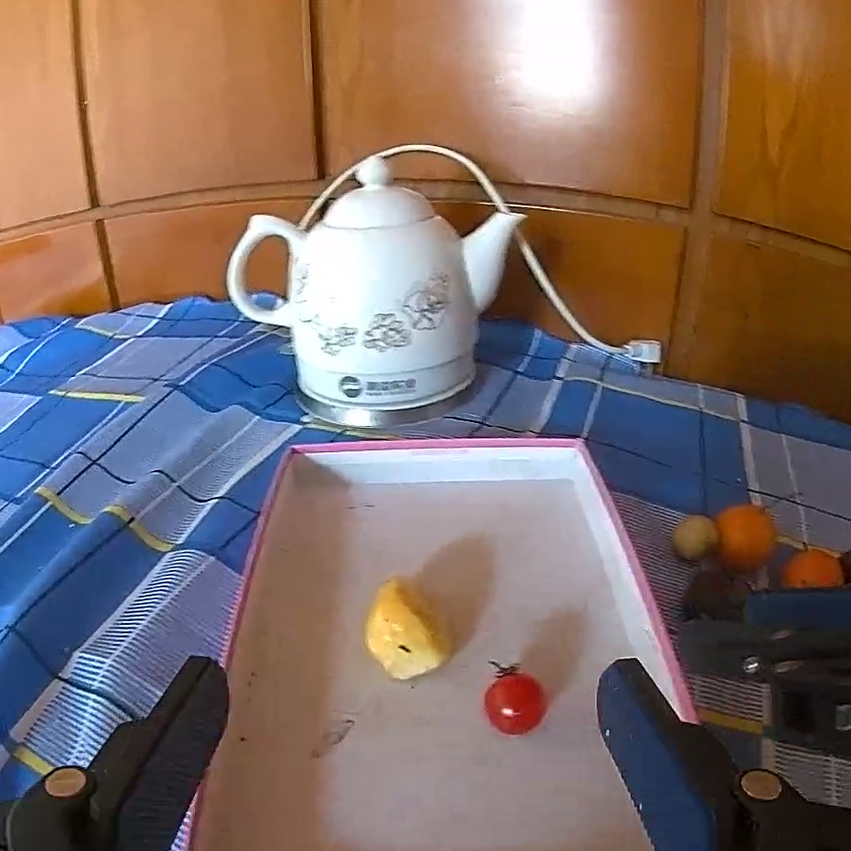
Towing the white ceramic kettle and the yellow fruit @ [407, 638] away from the lens together, is the white ceramic kettle the trailing one?
A: no
B: yes
=> A: no
Which would a lidar pulse from the camera bounce back from later: the white ceramic kettle or the yellow fruit @ [407, 638]?
A: the yellow fruit
B: the white ceramic kettle
=> B: the white ceramic kettle
